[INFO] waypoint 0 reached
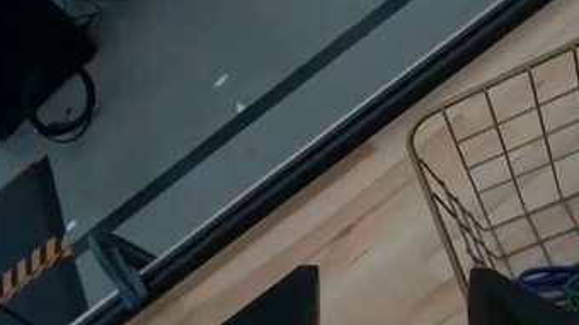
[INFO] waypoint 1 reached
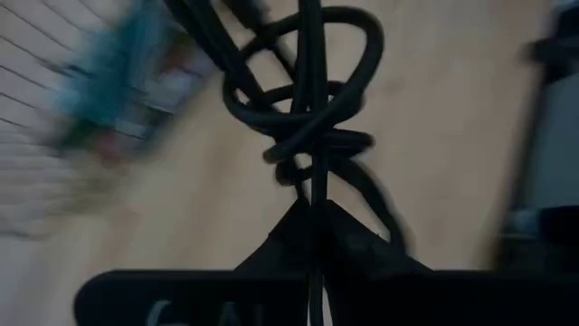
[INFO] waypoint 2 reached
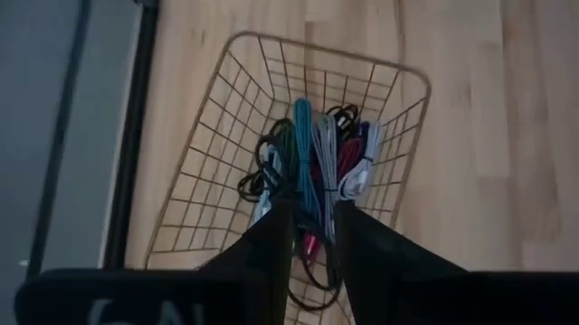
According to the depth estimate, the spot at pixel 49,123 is 4.8 feet from the camera.
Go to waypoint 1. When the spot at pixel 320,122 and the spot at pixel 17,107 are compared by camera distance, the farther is the spot at pixel 17,107.
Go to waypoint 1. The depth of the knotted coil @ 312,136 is 0.3 feet.
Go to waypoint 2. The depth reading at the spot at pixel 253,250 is 0.2 feet.
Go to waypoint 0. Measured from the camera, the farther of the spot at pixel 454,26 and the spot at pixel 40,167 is the spot at pixel 40,167.
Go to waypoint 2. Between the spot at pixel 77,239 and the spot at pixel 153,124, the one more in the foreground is the spot at pixel 153,124.
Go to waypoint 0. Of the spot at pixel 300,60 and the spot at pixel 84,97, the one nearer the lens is the spot at pixel 300,60.
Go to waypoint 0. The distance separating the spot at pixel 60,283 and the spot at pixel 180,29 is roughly 3.5 feet.
